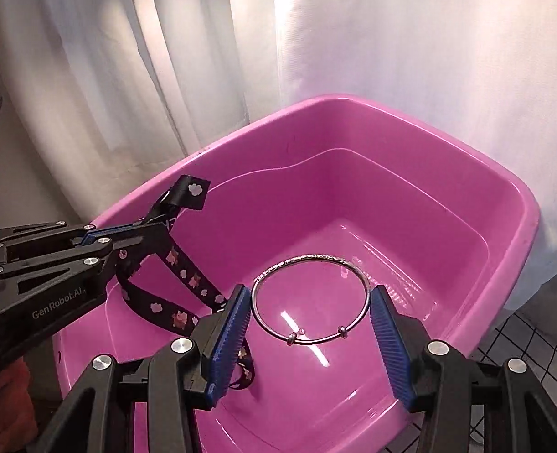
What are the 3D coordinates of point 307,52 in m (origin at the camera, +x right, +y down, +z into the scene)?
(0.025, -0.175, 0.243)

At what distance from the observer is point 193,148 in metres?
0.478

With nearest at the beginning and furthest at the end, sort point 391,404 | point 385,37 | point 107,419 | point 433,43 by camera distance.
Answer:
1. point 107,419
2. point 391,404
3. point 433,43
4. point 385,37

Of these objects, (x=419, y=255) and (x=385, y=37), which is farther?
(x=419, y=255)

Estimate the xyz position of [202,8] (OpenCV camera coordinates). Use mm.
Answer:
(-135, -349, 343)

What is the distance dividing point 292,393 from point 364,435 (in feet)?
0.664

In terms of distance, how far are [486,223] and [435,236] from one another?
0.071m

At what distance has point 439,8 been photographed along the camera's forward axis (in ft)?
0.558

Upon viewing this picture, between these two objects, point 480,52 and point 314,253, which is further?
point 314,253

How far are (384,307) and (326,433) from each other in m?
0.216

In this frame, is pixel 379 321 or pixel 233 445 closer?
pixel 379 321

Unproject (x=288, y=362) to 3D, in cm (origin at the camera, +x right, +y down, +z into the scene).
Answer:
(0.8, 15.4, 29.2)

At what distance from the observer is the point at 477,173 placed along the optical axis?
0.188 metres

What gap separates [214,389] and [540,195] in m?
0.232

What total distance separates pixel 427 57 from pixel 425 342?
27.3 cm

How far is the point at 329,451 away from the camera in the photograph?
0.089m

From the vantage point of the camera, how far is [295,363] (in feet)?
0.951

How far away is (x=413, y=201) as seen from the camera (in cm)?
27.3

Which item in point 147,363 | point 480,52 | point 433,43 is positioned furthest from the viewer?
point 433,43

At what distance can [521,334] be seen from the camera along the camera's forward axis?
0.235m

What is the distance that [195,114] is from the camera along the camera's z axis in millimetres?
458

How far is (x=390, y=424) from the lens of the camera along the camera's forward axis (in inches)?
3.55

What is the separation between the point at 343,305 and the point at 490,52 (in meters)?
0.305
